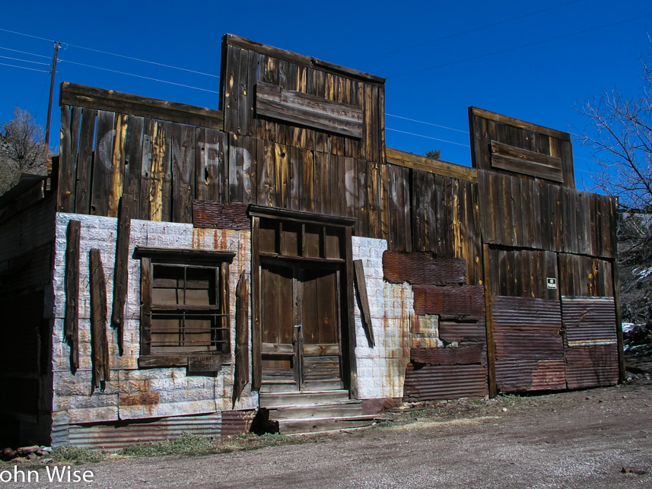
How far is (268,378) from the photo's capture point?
876cm

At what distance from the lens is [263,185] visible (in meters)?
9.12

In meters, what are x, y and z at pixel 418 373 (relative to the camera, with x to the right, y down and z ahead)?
(1.54, 2.17, 10.13)

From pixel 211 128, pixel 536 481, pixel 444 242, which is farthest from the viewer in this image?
pixel 444 242

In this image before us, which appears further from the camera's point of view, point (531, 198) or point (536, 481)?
point (531, 198)

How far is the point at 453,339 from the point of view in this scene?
1063cm

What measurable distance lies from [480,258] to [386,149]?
279cm

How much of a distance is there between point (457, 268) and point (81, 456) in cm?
686

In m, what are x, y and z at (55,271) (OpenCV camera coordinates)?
(-3.29, 0.33, 7.36)

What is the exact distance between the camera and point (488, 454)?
21.8 feet

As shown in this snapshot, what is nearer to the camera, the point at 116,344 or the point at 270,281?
the point at 116,344

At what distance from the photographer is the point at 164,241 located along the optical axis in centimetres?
811

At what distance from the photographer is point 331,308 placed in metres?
9.54

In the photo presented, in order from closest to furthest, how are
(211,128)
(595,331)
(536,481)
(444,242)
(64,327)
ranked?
1. (536,481)
2. (64,327)
3. (211,128)
4. (444,242)
5. (595,331)

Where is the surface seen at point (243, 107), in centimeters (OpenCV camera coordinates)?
(-127, -210, 926)

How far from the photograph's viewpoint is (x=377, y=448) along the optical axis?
7301mm

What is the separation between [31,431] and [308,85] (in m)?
6.49

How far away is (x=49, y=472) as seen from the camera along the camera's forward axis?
20.3ft

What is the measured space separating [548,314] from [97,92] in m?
9.28

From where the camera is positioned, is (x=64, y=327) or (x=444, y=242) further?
(x=444, y=242)

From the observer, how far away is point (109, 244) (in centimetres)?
771

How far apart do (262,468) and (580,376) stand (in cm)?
869

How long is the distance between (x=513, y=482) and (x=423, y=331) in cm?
490
